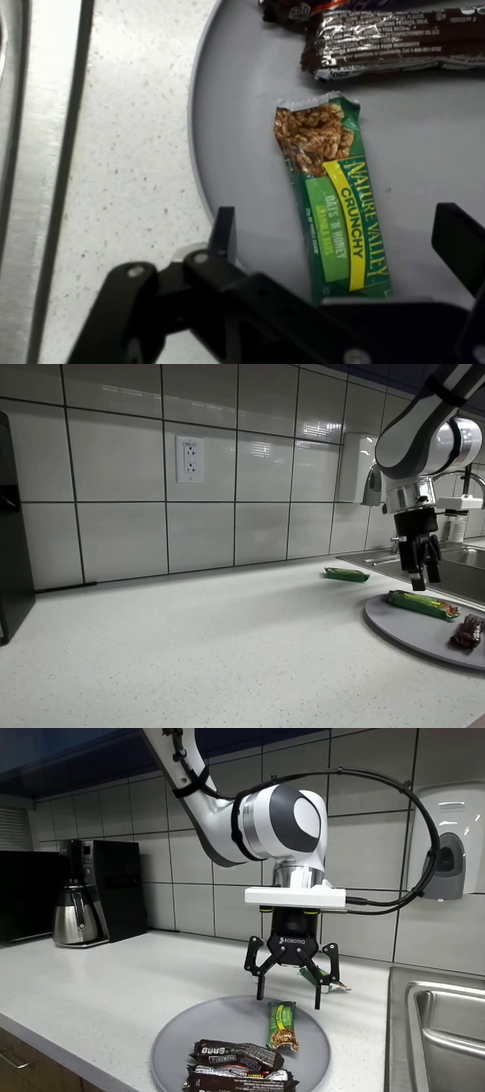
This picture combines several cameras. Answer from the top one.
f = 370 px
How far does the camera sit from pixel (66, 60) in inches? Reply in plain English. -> 8.7 inches or so.
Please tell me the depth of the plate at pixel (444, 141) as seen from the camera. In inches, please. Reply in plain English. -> 8.2 inches.
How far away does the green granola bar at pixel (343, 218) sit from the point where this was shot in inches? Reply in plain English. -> The camera is 7.2 inches from the green granola bar at pixel (343, 218).
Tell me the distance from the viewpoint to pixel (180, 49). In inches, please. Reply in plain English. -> Maybe 8.5 inches.
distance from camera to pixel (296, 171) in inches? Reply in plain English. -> About 7.4 inches.
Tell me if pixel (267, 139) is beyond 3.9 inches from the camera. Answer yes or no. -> Yes
